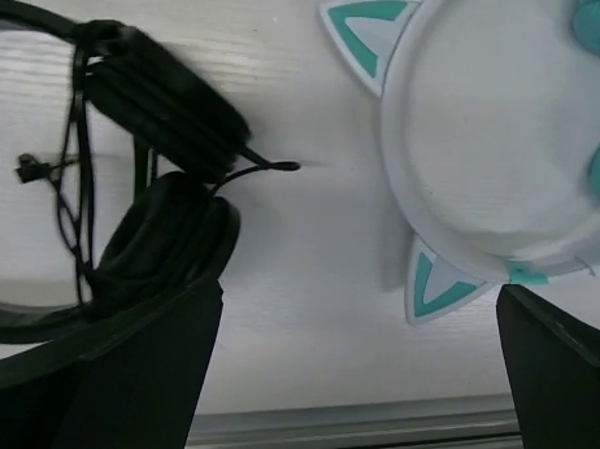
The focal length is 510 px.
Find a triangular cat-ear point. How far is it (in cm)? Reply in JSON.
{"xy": [364, 24], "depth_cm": 23.7}
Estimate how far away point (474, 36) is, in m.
0.274
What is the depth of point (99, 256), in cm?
25.5
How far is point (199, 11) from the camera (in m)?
0.241
